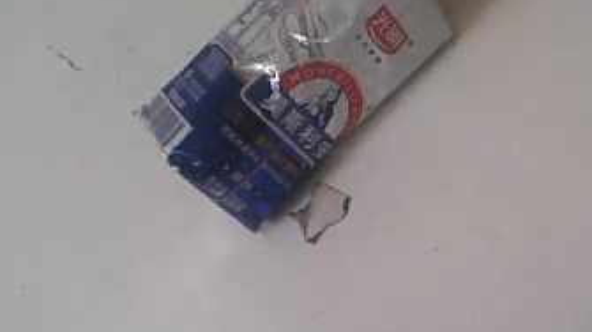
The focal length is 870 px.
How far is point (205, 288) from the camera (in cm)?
31.6
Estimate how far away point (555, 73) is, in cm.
27.8
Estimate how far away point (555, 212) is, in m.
0.25
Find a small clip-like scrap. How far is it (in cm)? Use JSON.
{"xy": [324, 214], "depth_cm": 30.2}
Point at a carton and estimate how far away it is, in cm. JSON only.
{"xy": [294, 94], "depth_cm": 28.2}
